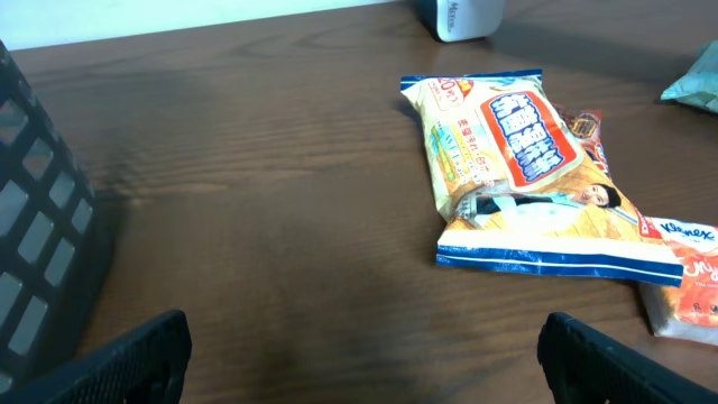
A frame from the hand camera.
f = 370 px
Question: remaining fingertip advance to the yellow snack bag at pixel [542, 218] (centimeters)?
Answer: Still 11.3 centimeters.

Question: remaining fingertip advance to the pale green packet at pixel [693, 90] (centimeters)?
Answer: Still 27.7 centimeters.

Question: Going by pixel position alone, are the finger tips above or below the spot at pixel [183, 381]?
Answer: The finger tips appear above the spot at pixel [183, 381] in the picture.

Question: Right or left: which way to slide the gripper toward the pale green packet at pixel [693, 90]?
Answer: Going by the photo, right.

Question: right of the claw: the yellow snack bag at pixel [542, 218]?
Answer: Yes.

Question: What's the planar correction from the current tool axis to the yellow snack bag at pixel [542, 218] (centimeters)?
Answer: The gripper should go 10.4 centimeters right and 2.8 centimeters down.

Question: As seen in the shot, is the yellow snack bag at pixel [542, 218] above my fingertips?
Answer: Yes.

